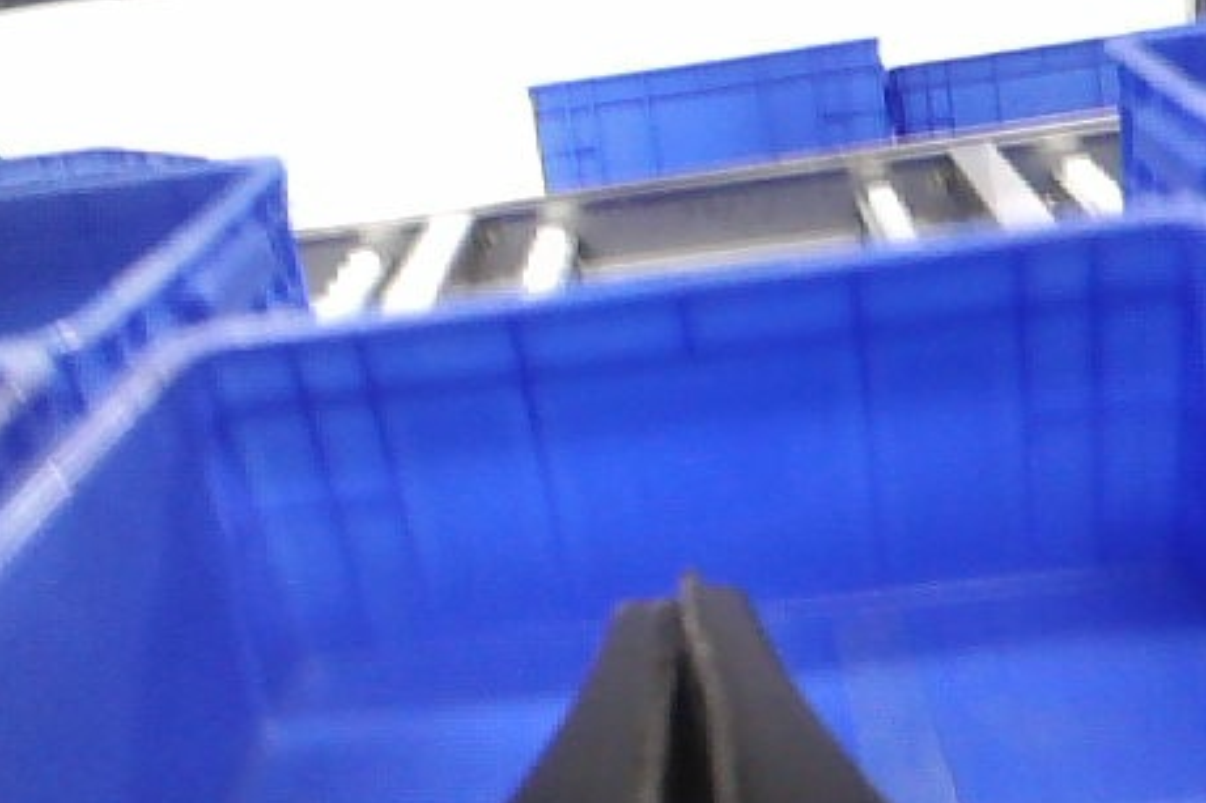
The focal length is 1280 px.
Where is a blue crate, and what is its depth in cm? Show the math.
Location: (697, 119)
Endpoints: (541, 140), (882, 91)
Size in the image = sqrt((882 - 541)^2 + (140 - 91)^2) = 345 px
Physical size ≈ 42.2 cm
Depth = focal length * physical size / size in the image = 1280 * 42.2 / 345 = 156.6 cm
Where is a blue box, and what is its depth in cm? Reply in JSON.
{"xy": [982, 92], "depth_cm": 192.4}
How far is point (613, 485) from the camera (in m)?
0.552
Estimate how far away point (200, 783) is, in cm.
48.8
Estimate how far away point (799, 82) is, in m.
1.571
